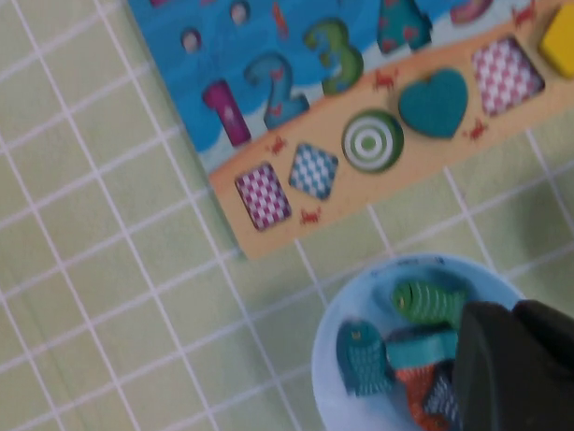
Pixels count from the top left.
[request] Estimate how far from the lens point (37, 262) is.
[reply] 377 millimeters.
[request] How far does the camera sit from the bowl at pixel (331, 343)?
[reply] 306 millimeters.
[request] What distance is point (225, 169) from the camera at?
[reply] 347 millimeters.
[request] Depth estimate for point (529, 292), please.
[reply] 320 millimeters.
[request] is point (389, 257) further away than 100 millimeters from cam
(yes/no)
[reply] Yes.
